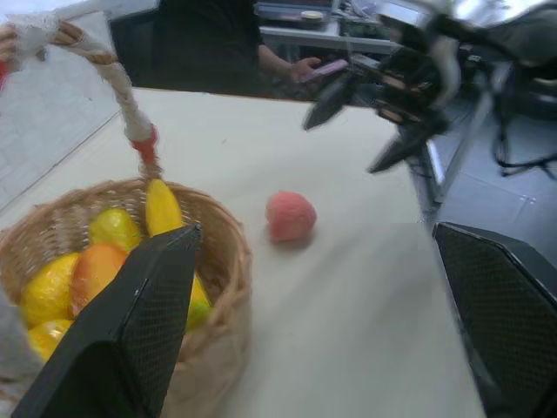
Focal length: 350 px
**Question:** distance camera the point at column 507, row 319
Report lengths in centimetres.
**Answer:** 7 centimetres

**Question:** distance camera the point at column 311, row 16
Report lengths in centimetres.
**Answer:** 114 centimetres

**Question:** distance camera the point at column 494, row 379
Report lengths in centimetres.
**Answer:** 7 centimetres

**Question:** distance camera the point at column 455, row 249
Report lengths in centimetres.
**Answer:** 9 centimetres

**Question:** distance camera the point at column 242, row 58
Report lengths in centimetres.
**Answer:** 96 centimetres

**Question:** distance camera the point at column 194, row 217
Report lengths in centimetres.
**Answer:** 32 centimetres

